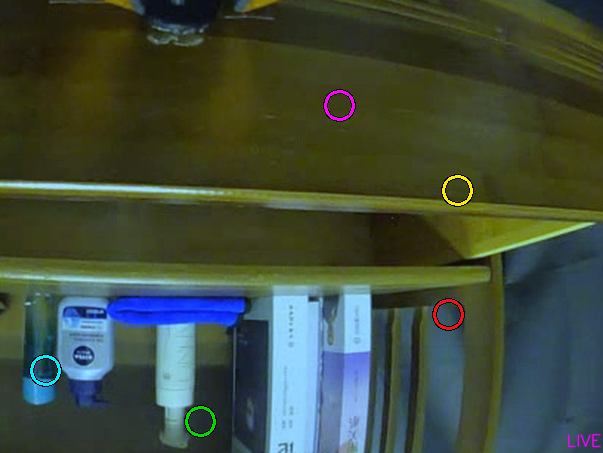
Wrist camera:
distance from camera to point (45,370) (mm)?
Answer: 450
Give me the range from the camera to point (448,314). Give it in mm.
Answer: 912
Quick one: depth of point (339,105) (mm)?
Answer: 151
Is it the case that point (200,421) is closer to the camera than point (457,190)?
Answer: No.
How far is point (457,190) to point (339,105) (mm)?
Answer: 52
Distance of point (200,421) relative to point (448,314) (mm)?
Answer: 533
